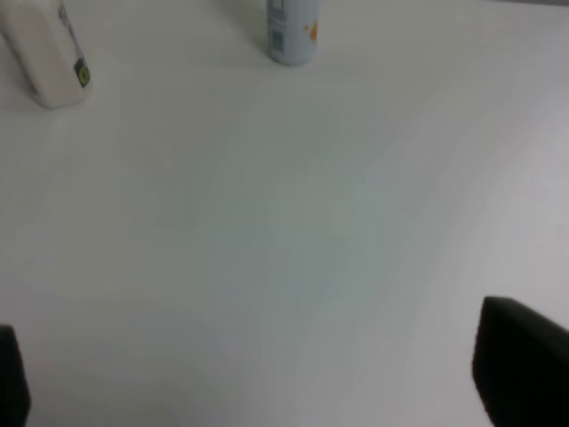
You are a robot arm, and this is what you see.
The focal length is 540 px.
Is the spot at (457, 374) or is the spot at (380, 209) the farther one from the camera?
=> spot at (380, 209)
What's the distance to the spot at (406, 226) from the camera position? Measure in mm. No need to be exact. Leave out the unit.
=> 444
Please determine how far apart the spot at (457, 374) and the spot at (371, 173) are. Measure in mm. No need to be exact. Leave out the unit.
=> 184
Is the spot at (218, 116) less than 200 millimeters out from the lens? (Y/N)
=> N.
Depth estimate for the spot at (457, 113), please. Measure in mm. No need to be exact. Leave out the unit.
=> 518
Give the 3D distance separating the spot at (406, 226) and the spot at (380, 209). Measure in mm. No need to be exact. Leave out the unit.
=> 26
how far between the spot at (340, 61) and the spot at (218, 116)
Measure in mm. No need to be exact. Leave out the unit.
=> 143
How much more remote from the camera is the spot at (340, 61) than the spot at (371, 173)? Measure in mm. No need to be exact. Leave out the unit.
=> 84
